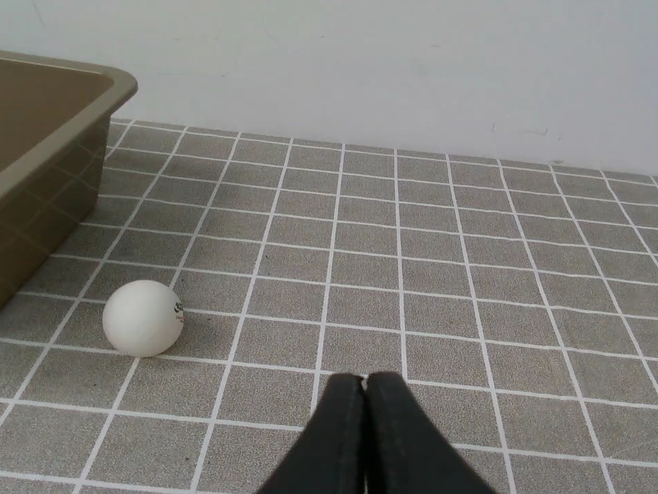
The range from the camera to the surface at (325,230) is forty-four centimetres.
The range from the camera to the surface at (596,386) is thirty-three centimetres.
The range from the camera to the surface at (138,60) is fifty-five centimetres.
